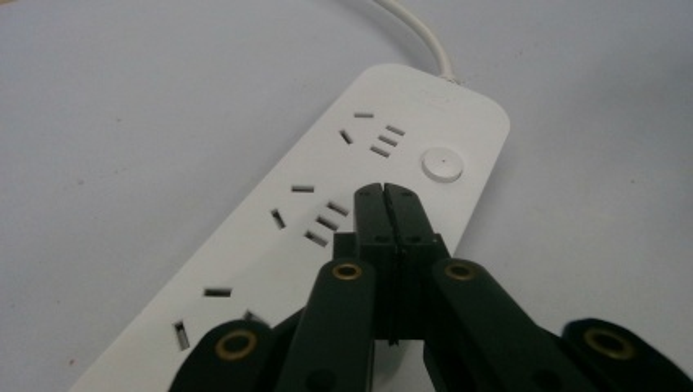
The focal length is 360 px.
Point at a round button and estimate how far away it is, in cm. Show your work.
Position in the image: (442, 162)
Opposite edges: (422, 164), (463, 164)
Size in the image = 463 − 422 = 41 px
True size ≈ 1.5 cm
Depth = focal length × true size ÷ size in the image = 360 × 1.5 ÷ 41 = 13.2 cm
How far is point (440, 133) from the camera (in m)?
0.14
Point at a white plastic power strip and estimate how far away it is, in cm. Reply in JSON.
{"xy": [411, 133], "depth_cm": 13.5}
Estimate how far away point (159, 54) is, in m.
0.20
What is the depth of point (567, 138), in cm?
17.8
